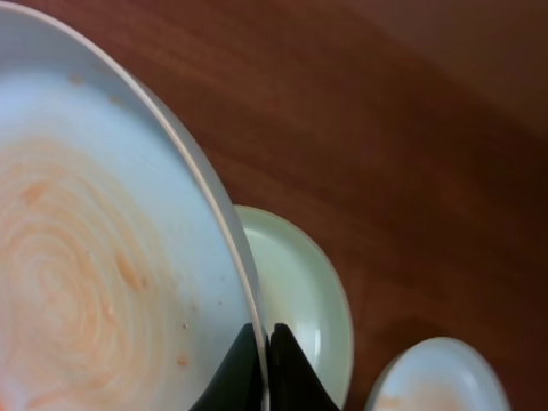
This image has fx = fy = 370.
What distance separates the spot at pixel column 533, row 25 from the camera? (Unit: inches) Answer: Close to 15.9 inches.
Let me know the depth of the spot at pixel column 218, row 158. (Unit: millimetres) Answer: Its depth is about 291 millimetres.
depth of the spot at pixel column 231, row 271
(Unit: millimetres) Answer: Roughly 105 millimetres from the viewpoint.
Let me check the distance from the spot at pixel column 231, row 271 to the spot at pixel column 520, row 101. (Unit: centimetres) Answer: It comes to 56.3 centimetres.
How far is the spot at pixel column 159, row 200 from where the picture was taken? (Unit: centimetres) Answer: The depth is 11.1 centimetres.
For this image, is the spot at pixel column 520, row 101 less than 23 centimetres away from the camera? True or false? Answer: false
